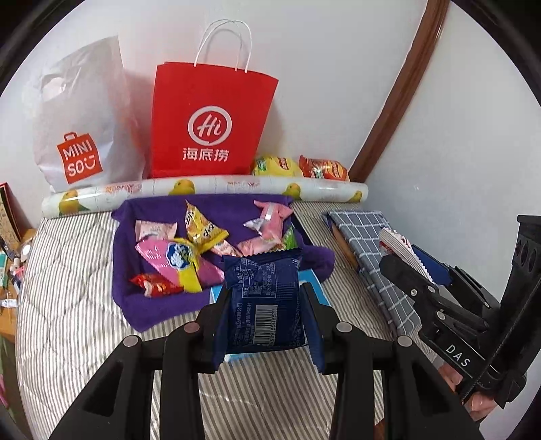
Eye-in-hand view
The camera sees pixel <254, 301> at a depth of 3.9 in.
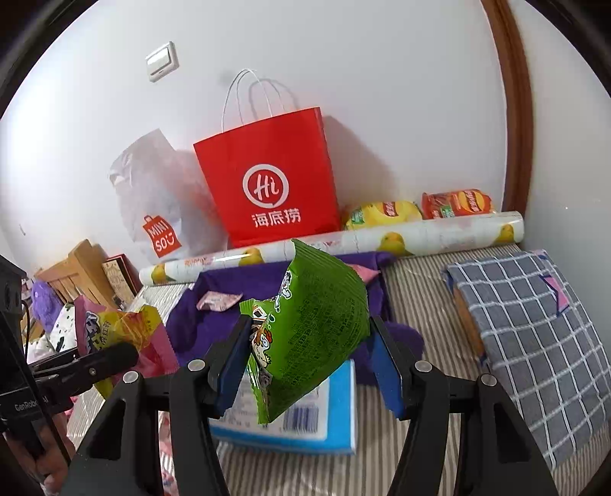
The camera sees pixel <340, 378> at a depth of 7.6 in.
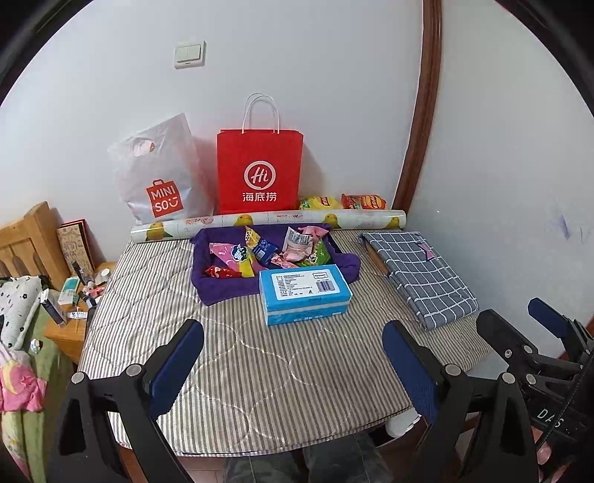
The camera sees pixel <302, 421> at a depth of 10.3 in.
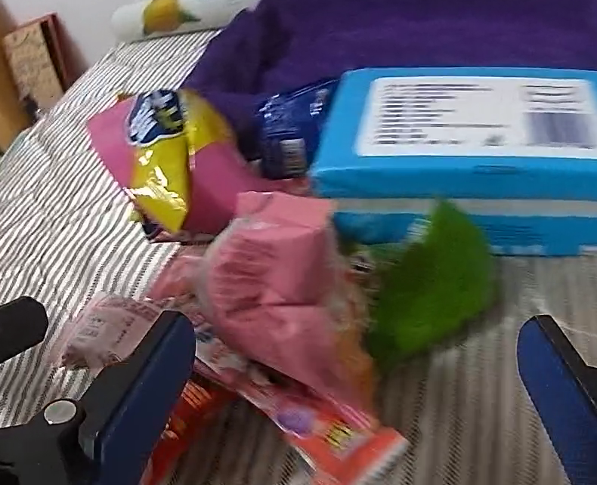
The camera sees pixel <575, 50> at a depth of 12.1 in.
